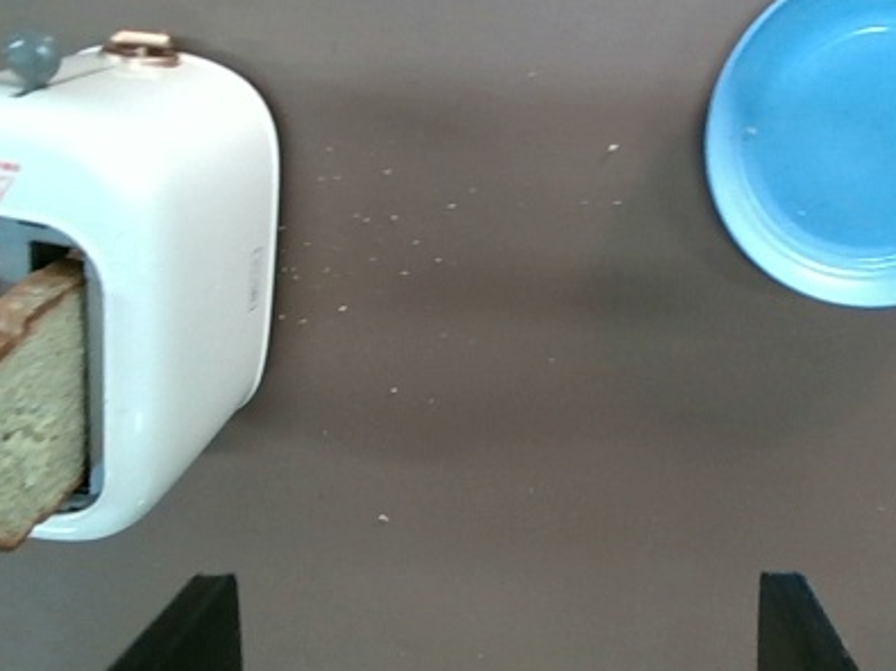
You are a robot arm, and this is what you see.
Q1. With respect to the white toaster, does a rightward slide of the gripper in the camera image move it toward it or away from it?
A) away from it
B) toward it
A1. A)

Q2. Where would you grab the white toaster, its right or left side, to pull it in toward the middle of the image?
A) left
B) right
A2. B)

